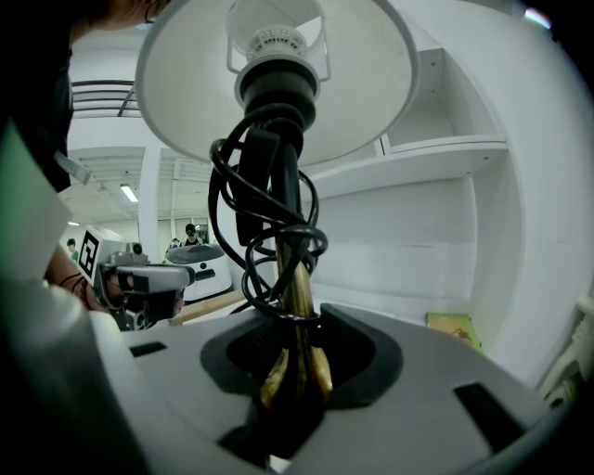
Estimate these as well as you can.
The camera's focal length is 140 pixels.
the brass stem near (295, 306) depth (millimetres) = 88
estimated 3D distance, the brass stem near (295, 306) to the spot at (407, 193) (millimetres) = 539
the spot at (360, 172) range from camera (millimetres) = 318
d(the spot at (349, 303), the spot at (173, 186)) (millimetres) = 4277
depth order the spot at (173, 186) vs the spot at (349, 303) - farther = spot at (173, 186)
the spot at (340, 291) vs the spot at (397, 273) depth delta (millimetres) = 146
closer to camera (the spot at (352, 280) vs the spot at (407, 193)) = spot at (407, 193)
